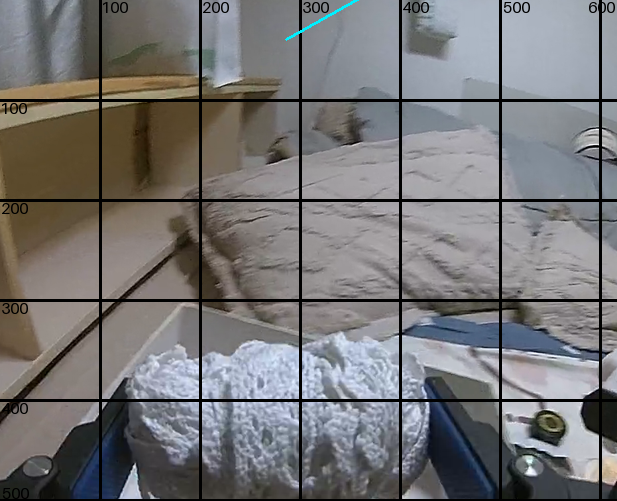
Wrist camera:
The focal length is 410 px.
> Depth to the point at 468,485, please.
0.074 m
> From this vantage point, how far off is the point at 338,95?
1.180 m
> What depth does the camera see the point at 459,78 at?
1.087 m
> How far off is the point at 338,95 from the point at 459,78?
0.375 m
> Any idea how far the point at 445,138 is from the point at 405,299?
0.389 m
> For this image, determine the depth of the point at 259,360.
0.099 m
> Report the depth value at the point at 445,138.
0.777 m
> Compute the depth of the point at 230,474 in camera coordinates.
0.081 m
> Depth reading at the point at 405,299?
0.567 m
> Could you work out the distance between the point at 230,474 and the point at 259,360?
0.030 m
